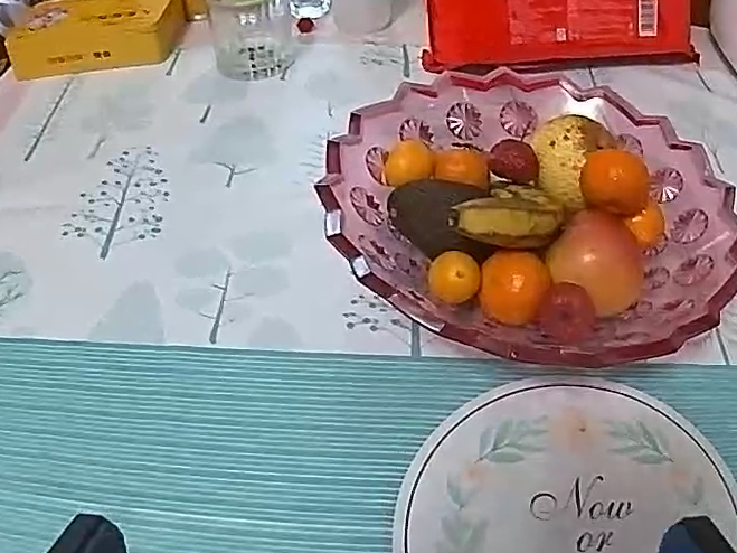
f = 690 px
If you packed items into a bag while scanning the picture left to right, would the pear go in after the dark avocado? Yes
If you read the photo like a line of English text, does the pear come before or after the middle? After
